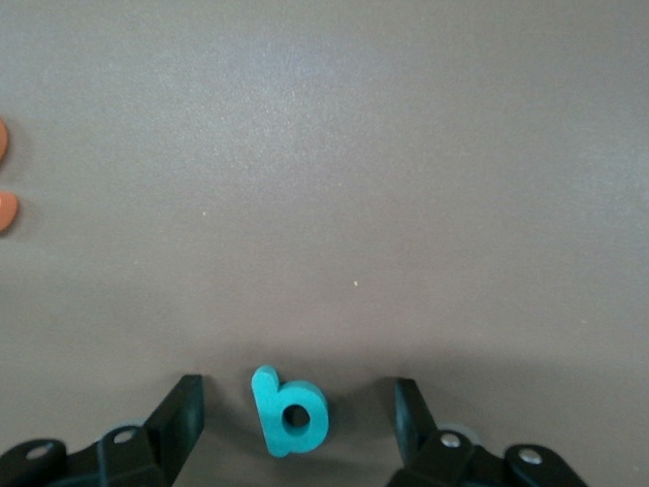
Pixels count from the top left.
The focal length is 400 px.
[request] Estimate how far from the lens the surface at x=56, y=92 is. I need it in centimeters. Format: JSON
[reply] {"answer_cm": 15.8}
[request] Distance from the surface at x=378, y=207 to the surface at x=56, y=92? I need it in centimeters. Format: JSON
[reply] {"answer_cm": 13.5}
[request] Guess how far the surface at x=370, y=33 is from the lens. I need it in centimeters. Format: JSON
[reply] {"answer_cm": 15.2}
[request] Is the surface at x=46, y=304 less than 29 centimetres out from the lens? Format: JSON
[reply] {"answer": true}
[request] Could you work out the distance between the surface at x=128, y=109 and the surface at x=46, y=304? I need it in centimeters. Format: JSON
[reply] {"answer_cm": 8.4}
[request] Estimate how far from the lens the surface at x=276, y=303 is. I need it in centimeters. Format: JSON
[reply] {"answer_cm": 15.3}
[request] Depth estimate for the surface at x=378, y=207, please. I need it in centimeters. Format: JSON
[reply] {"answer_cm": 15.1}
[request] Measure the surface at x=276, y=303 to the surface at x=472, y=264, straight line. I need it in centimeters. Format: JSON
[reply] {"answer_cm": 7.6}
